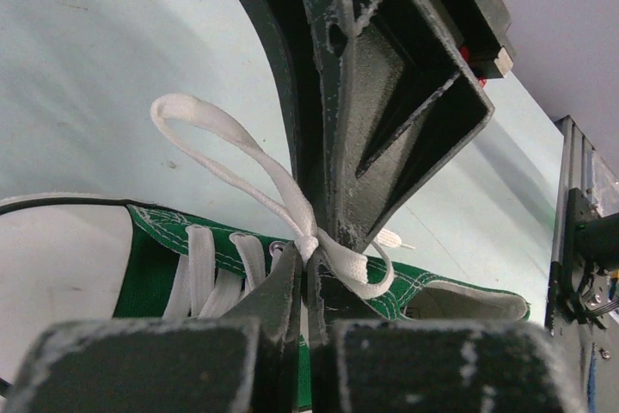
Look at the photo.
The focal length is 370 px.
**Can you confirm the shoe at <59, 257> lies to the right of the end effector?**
no

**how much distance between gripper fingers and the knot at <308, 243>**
Measured at the fingertips, my distance to the knot at <308, 243> is 1.8 cm.

